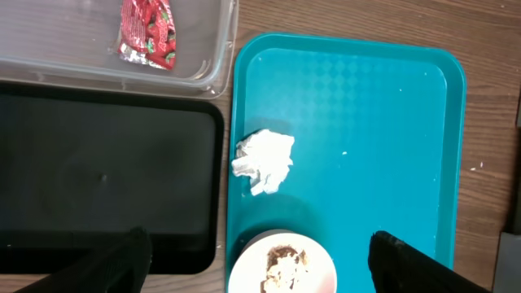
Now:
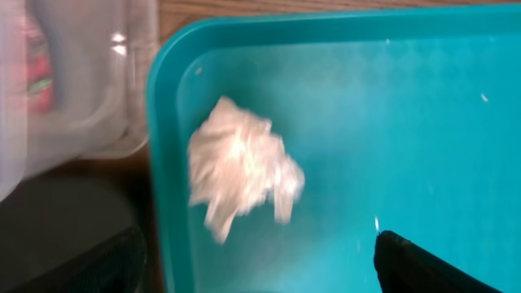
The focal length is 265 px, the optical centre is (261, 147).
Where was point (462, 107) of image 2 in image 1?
[392, 94]
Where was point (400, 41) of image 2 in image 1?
[362, 57]
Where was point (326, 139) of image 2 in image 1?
[324, 103]
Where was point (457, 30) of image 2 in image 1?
[389, 55]
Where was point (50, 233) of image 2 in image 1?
[154, 147]
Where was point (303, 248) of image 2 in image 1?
[307, 167]
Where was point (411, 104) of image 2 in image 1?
[367, 90]
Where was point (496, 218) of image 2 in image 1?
[409, 157]
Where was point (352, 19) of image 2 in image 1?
[341, 43]
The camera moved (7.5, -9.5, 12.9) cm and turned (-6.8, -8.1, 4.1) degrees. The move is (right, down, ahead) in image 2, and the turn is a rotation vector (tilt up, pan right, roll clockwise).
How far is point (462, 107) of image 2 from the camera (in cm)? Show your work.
In image 1: (392, 94)
Lens distortion: small
Without the rotation = (392, 94) rotated by (6.8, 8.1, -4.1) degrees = (442, 42)
Parallax in y = 42 − 107 = -65 px
Pixels from centre = 42 − 147 = -105 px
Depth = (focal length × move down − pixels from centre × move ahead) / parallax = (265 × (-9.5) − (-105) × 12.9) / (-65) = (-2517.5 − (-1354.5)) / (-65) = -1163 / (-65) = 17.9 cm
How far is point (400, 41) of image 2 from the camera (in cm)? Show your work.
In image 1: (362, 57)
Lens distortion: small
Without the rotation = (362, 57) rotated by (6.8, 8.1, -4.1) degrees = (406, 3)
Parallax in y = 3 − 41 = -38 px
Pixels from centre = 3 − 147 = -144 px
Depth = (focal length × move down − pixels from centre × move ahead) / parallax = (265 × (-9.5) − (-144) × 12.9) / (-38) = (-2517.5 − (-1857.6)) / (-38) = -659.9 / (-38) = 17.4 cm
